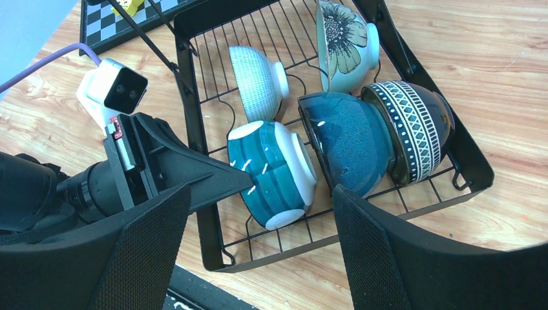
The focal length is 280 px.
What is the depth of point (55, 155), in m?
0.498
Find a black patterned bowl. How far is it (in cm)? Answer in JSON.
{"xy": [413, 108], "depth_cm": 23.8}
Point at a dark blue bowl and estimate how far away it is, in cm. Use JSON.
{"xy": [349, 129], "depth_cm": 23.8}
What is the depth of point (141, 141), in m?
0.242
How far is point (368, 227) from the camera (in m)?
0.095
